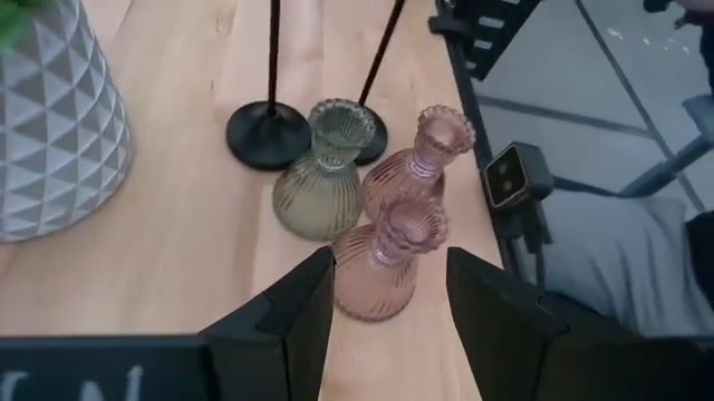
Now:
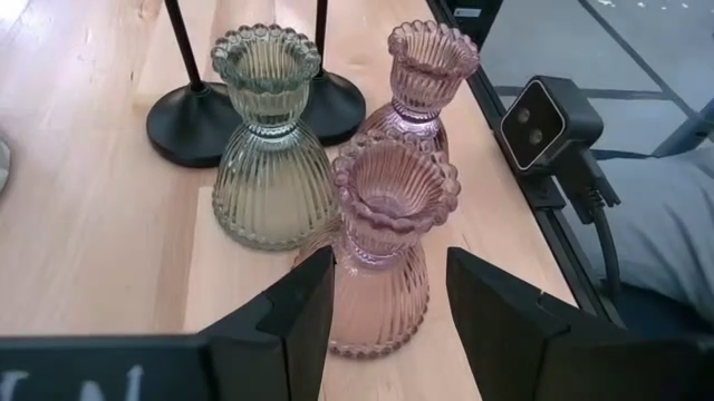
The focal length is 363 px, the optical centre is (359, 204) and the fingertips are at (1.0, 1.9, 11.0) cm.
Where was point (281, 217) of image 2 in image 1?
[322, 220]
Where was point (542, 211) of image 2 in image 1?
[504, 238]
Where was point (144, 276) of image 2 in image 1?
[225, 249]
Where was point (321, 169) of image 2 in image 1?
[355, 190]
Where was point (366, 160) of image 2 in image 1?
[396, 207]
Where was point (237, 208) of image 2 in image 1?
[292, 209]
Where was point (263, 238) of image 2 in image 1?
[308, 232]
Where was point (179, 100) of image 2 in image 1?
[255, 119]
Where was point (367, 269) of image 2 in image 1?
[381, 264]
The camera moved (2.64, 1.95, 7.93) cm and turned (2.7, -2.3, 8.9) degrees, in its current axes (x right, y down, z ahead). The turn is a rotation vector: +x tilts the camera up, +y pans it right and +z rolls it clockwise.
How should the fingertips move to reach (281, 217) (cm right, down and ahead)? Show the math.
In image 1: (322, 220)
Lens distortion: small
Corrected for the turn = (322, 220) rotated by (-2.7, 2.3, -8.9) degrees = (341, 241)
Shift in x = 341 - 281 = 60 px
Pixels from centre = 341 - 359 = -18 px
Depth = (focal length * move right - pixels from centre * move ahead) / shift = (363 * 2.64 - (-18) * 7.93) / 60 = (958.32 - (-142.74)) / 60 = 1101.06 / 60 = 18.4 cm
Right of the camera = (x - centre x) * depth / focal length = (281 - 359) * 18.4 / 363 = -4.0 cm
Down from the camera = (y - centre y) * depth / focal length = (217 - 204) * 18.4 / 363 = 0.7 cm
From the fingertips = (right, down, depth) - fingertips = (-4.0, 0.7, 18.4) - (1.0, 1.9, 11.0) = (-5.0, -1.2, 7.4) cm
Would closing now pinch that exact spot? no
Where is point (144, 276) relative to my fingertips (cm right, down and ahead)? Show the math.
In image 1: (225, 249)
Lens distortion: small
Corrected for the turn = (225, 249) rotated by (-2.7, 2.3, -8.9) degrees = (250, 285)
Shift in x = 250 - 144 = 106 px
Pixels from centre = 250 - 359 = -109 px
Depth = (focal length * move right - pixels from centre * move ahead) / shift = (363 * 2.64 - (-109) * 7.93) / 106 = (958.32 - (-864.37)) / 106 = 1822.69 / 106 = 17.2 cm
Right of the camera = (x - centre x) * depth / focal length = (144 - 359) * 17.2 / 363 = -10.2 cm
Down from the camera = (y - centre y) * depth / focal length = (276 - 204) * 17.2 / 363 = 3.4 cm
From the fingertips = (right, down, depth) - fingertips = (-10.2, 3.4, 17.2) - (1.0, 1.9, 11.0) = (-11.2, 1.5, 6.2) cm
Would closing now pinch that exact spot? no
